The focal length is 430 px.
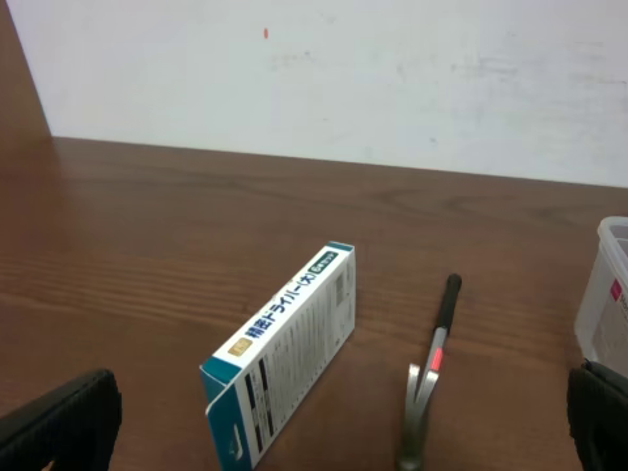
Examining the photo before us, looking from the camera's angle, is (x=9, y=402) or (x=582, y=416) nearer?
(x=582, y=416)

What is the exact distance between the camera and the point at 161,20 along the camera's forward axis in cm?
56.9

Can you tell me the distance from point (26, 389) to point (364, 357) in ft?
0.754

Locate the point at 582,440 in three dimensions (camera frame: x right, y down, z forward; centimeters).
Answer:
(5.6, 4.2, 8.2)

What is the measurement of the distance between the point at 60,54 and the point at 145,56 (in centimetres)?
12.9

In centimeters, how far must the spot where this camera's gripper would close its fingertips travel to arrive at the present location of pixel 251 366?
13.4

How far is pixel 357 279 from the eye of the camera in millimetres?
394

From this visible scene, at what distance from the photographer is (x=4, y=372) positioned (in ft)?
1.037

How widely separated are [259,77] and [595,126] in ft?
1.460

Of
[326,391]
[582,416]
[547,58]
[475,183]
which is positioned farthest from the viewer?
[475,183]

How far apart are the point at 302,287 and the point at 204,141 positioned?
452 millimetres

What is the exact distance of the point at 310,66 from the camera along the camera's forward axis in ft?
1.818

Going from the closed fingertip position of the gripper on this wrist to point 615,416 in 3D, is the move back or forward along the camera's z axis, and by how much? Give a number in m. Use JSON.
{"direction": "back", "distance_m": 0.024}

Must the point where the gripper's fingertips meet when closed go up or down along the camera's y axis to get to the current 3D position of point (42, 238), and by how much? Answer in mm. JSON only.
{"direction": "up", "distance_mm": 30}

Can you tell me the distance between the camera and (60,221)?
1.605 ft

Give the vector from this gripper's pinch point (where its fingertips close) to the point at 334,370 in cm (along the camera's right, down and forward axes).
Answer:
(0.6, 6.4, 21.2)

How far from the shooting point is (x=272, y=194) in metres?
0.540

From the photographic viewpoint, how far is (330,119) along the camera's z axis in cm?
58.8

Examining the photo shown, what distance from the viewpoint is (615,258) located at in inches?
9.84

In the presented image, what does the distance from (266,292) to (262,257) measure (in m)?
0.056

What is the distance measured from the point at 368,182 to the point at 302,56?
7.16 inches

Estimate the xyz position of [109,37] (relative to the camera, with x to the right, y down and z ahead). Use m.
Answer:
(-0.274, -0.267, 0.599)

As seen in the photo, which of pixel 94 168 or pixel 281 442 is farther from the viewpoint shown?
pixel 94 168

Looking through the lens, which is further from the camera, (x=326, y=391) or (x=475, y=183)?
(x=475, y=183)

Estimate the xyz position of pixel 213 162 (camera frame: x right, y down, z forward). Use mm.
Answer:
(-141, -104, 624)

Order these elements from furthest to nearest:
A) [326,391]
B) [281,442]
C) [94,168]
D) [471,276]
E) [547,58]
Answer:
1. [94,168]
2. [547,58]
3. [471,276]
4. [326,391]
5. [281,442]

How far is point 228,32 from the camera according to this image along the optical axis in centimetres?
55.6
